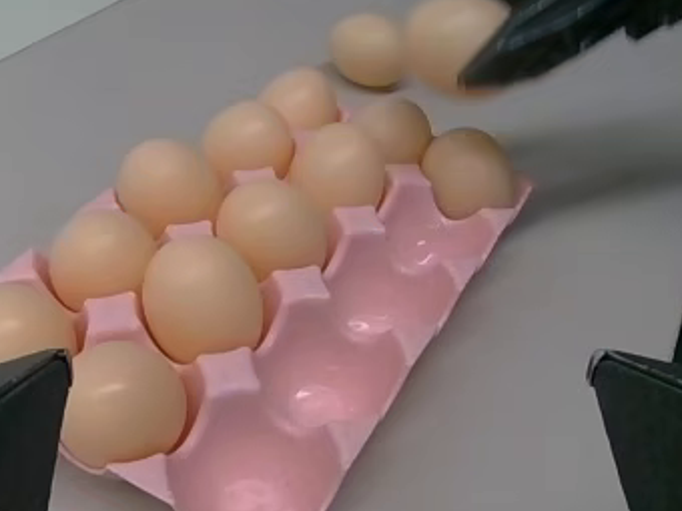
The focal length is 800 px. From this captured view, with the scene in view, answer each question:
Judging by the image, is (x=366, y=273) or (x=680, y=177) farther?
(x=680, y=177)

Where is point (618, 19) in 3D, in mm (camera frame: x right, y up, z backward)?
(94, 80, -290)

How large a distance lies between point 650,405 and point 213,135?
259mm

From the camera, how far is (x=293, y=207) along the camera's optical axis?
275mm

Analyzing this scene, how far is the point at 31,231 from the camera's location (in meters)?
0.320

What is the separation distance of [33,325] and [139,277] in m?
0.039

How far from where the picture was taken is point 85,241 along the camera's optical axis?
25.2 cm

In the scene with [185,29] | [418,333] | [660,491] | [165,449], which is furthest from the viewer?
[185,29]

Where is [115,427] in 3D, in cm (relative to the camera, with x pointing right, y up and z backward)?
(-6.0, -4.6, -20.2)

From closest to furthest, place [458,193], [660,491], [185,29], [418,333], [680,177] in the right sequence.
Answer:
[660,491], [418,333], [458,193], [680,177], [185,29]

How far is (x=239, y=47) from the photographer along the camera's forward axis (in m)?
0.477

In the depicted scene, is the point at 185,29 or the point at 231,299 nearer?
the point at 231,299

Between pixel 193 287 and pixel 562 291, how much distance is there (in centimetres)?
16.1

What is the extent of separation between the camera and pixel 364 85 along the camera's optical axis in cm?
45.9

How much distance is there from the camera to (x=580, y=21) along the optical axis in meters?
0.278

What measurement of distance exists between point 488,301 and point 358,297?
7.0 cm

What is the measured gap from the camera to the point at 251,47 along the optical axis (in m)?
0.479

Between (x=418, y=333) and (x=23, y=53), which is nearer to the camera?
(x=418, y=333)

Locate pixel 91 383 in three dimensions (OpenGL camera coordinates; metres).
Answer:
(-0.068, -0.035, -0.208)

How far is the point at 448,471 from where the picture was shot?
9.81 inches

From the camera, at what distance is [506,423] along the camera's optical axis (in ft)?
0.878

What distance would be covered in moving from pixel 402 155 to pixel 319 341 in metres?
0.113

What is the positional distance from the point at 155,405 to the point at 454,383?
0.381 feet
